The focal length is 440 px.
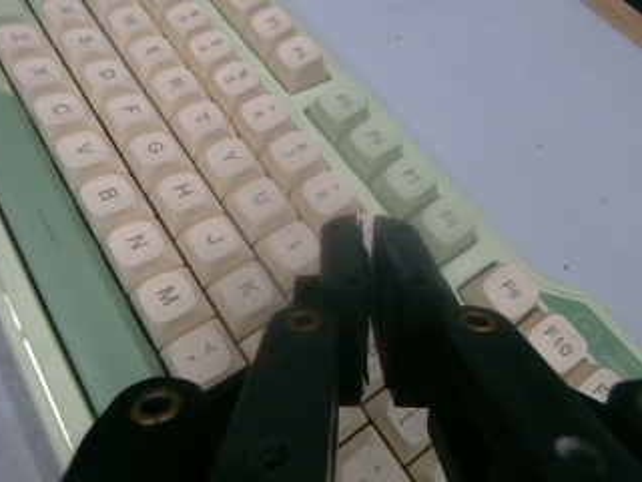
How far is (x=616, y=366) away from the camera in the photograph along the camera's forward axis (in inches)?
4.85

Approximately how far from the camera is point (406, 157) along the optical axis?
5.76 inches

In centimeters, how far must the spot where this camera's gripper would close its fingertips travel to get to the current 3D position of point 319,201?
3.3

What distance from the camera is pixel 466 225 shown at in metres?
0.14

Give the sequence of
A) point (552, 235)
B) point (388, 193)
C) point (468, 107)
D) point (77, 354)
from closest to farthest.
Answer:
point (77, 354), point (388, 193), point (552, 235), point (468, 107)

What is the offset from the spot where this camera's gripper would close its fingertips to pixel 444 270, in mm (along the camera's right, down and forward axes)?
(28, 3, 27)

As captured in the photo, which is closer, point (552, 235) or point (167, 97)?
point (167, 97)

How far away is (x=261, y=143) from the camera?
5.82 inches

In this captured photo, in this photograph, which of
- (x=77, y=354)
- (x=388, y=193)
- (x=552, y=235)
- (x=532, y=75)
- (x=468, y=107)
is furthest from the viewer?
(x=532, y=75)

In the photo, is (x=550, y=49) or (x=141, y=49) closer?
(x=141, y=49)

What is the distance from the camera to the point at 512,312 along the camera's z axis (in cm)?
12.6

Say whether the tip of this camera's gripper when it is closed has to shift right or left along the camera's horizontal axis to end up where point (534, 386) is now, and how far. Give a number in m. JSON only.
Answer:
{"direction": "right", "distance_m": 0.017}

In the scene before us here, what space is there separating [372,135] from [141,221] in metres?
0.08

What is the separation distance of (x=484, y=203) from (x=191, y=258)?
0.13 meters

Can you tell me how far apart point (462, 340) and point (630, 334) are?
0.15 m

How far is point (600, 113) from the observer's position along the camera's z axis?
249mm

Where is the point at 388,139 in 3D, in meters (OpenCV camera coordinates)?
(0.023, -0.035, 0.149)

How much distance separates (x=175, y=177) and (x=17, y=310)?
0.06 meters

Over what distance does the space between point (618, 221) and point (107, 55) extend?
0.769 feet

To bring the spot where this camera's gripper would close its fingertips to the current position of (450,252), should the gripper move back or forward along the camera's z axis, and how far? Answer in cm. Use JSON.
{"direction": "forward", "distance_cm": 2.5}

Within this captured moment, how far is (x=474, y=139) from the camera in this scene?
217 mm

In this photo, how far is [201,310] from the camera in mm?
118

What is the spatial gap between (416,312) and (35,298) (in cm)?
10.4

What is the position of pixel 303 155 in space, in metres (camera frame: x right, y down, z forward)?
(-0.005, -0.028, 0.144)

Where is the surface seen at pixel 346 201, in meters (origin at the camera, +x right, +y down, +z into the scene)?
(0.008, -0.012, 0.137)

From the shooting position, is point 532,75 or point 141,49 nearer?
point 141,49

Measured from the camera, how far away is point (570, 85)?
25.7 cm
